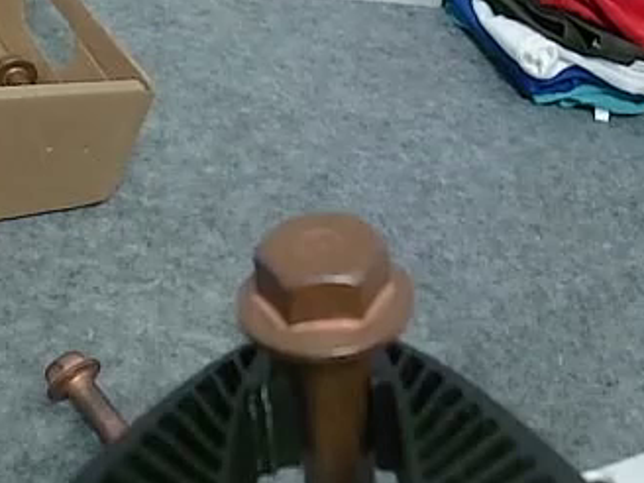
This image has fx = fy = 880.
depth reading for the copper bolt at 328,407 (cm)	12
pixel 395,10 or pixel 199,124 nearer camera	pixel 199,124
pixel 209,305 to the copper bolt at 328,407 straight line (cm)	27
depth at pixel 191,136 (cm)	48
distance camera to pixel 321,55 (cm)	60
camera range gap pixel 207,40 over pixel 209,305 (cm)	17
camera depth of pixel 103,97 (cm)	36
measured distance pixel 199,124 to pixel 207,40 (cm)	9
